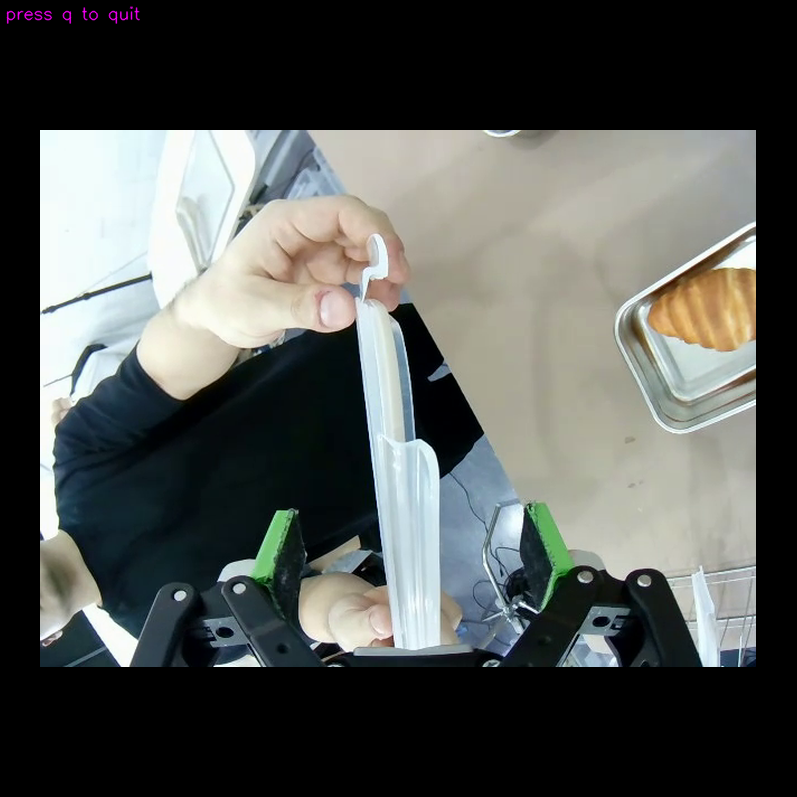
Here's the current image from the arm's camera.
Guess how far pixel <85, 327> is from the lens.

223.6 cm

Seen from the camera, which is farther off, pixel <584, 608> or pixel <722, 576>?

pixel <722, 576>

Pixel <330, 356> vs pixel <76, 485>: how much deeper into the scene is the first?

19.9 cm

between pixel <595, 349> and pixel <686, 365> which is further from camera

pixel <595, 349>

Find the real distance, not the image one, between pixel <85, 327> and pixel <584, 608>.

318.2 cm

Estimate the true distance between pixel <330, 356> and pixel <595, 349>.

37.4 cm

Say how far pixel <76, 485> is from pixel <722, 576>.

81.6 cm

